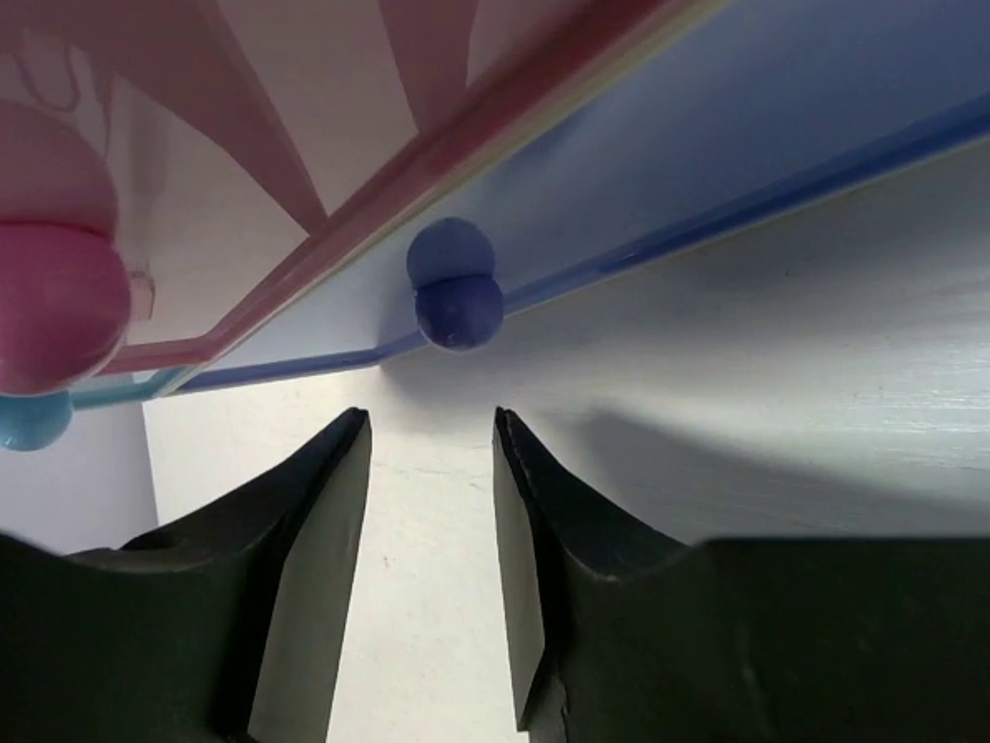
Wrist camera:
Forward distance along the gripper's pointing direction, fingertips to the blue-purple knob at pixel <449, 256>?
About 0.9 centimetres along the axis.
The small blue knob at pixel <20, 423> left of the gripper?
Yes
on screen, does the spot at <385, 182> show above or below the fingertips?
The spot at <385, 182> appears above the fingertips in the photo.
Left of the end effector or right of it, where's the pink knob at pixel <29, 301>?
Left, that's it.
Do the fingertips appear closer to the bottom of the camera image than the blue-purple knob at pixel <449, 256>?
Yes.
